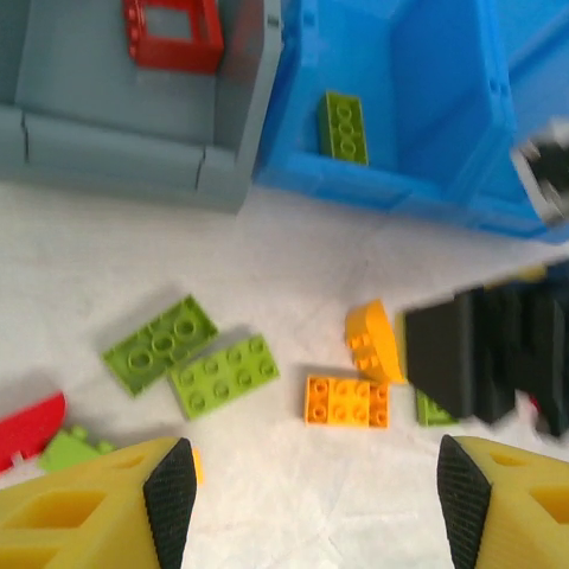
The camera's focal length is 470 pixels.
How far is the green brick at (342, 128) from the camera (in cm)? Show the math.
Physical size ≈ 3.8 cm
Edge pixels: (319, 131), (363, 126)
Size in the image = √((363 - 319)² + (131 - 126)²) = 44 px
Distance from the camera = focal length × physical size / size in the image = 470 × 3.8 / 44 = 40.6 cm
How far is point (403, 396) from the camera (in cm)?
35.9
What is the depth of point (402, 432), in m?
0.351
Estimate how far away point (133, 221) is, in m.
0.309
